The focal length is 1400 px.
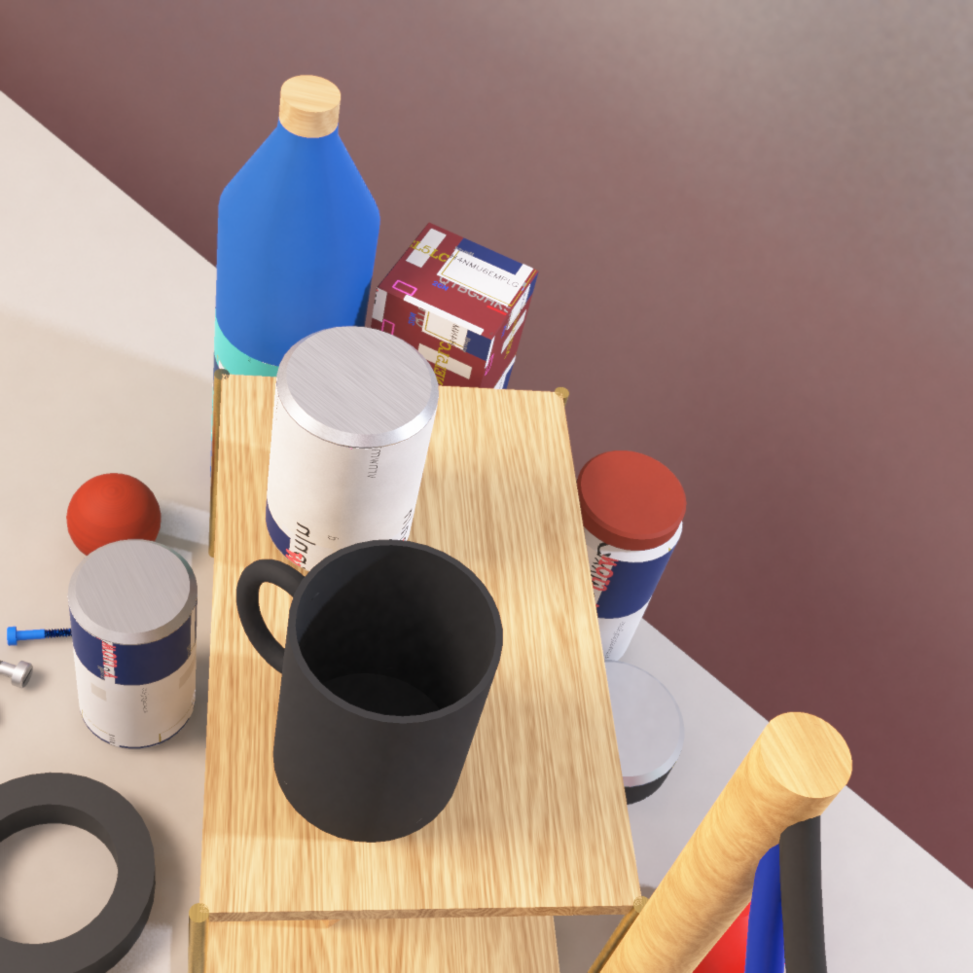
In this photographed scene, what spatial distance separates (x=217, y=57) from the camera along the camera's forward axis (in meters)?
1.438

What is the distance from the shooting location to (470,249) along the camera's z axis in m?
0.814

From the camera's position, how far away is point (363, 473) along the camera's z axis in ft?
2.063

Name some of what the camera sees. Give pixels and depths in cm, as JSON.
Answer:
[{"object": "can", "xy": [347, 442], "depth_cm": 61.3}, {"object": "bolt", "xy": [34, 634], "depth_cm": 83.0}]

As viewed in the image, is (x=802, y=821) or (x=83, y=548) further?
(x=83, y=548)

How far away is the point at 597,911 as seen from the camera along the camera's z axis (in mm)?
619

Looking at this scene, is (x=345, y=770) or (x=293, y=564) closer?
(x=345, y=770)

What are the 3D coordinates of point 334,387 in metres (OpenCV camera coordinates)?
(-0.068, -0.044, 0.628)

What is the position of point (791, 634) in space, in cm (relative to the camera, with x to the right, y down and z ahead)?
(28.5, 13.8, 130.4)

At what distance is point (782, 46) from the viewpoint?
982mm

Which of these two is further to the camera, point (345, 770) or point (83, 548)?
point (83, 548)

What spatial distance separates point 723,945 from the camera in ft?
2.381

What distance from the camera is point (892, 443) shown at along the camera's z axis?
43.40 inches

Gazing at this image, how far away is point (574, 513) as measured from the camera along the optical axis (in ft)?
2.459

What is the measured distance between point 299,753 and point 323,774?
0.014m

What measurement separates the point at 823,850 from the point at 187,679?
1.282ft

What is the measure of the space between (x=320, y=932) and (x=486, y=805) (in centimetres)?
17.1

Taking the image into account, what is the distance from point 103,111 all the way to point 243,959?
1.188 metres
